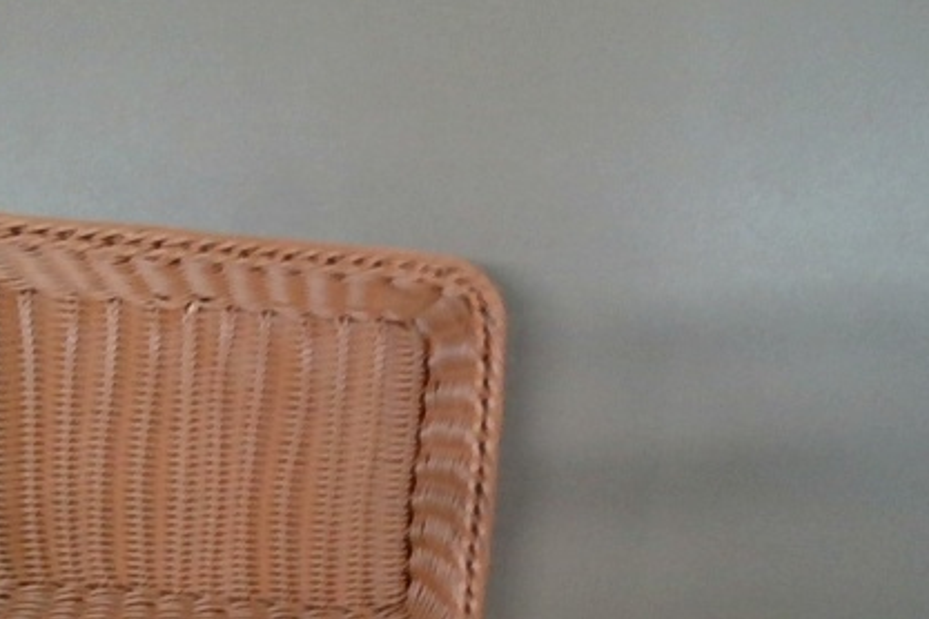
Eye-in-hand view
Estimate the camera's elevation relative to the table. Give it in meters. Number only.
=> 0.505
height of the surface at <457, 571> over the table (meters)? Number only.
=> 0.054
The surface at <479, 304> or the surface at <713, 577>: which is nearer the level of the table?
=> surface at <713, 577>
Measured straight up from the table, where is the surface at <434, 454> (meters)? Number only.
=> 0.023
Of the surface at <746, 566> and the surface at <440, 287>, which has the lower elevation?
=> surface at <746, 566>
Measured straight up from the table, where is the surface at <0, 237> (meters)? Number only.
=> 0.060
